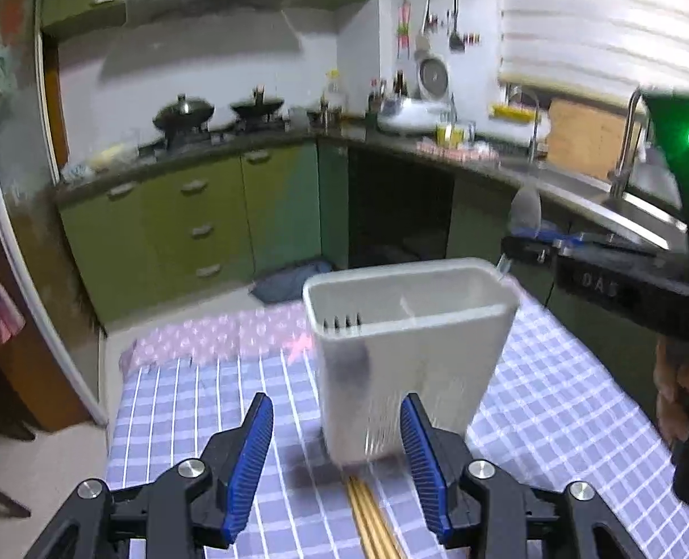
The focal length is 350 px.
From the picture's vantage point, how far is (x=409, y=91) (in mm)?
1712

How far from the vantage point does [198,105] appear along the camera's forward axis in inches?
57.30

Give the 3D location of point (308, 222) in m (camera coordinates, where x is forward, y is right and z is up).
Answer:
(1.883, -0.196, 0.311)

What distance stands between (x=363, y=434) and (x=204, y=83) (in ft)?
6.808

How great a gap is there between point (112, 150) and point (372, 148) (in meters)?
1.239

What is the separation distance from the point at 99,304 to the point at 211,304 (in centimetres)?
60.8

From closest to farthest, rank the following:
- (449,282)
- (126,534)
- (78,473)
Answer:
1. (126,534)
2. (449,282)
3. (78,473)

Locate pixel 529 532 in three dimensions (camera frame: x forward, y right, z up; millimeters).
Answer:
(57, 44, -57)

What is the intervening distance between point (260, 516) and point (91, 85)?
212.6cm

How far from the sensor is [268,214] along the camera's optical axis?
173.5 cm

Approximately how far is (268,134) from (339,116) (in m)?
0.564

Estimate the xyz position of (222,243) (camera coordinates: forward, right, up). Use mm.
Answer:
(1667, -602, 187)

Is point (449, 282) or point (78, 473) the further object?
point (78, 473)

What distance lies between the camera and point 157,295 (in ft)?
5.215

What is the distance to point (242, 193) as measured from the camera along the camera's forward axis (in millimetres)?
1601

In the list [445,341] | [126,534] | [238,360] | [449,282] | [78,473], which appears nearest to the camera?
[126,534]

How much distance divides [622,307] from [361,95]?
217.7cm

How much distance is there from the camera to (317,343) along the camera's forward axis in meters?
0.200

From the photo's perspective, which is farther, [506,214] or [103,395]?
[103,395]

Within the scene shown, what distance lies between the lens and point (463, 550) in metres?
0.202

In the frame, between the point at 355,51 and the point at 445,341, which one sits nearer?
the point at 445,341

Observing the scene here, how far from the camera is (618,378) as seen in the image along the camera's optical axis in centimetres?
66.3

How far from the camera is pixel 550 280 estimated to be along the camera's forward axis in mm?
821
